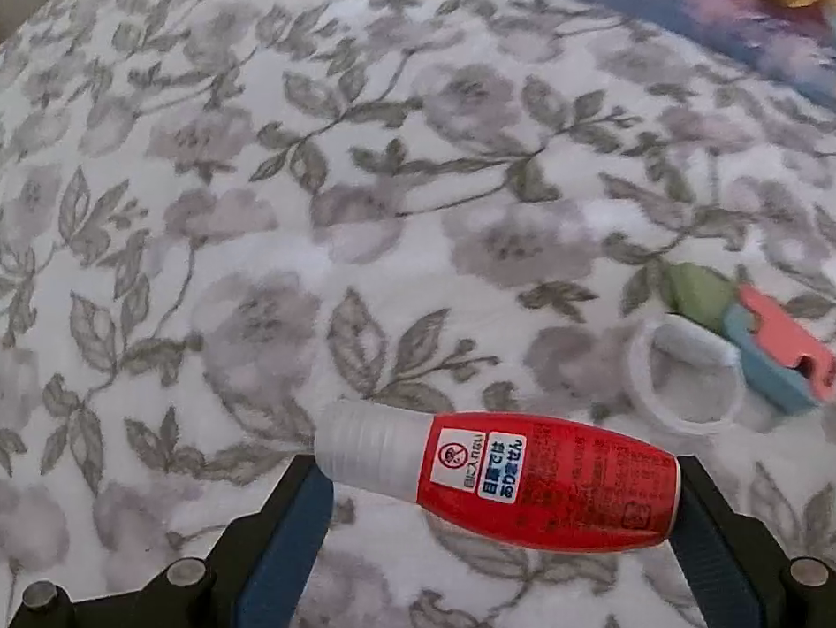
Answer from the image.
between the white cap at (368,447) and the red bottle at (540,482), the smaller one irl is the white cap.
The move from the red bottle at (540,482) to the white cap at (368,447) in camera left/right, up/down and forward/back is 1.3 in to the left, 0.2 in up and 0.1 in forward.
